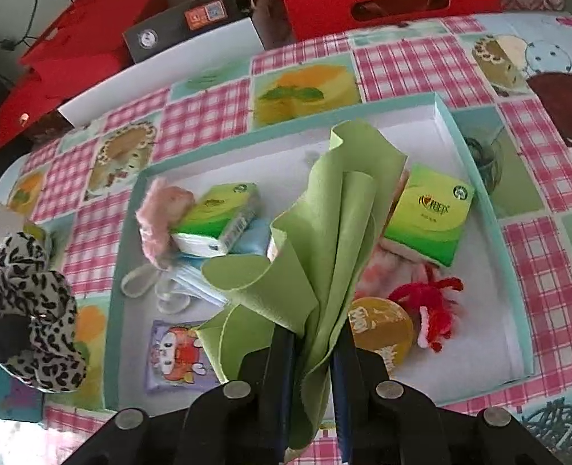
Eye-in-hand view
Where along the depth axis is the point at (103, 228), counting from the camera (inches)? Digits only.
14.2
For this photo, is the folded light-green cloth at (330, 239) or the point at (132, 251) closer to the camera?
folded light-green cloth at (330, 239)
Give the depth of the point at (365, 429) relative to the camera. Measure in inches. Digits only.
2.7
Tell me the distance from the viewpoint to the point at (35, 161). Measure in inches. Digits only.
20.4
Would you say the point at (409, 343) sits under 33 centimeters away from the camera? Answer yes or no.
yes
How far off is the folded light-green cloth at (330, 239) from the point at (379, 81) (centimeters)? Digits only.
27.3
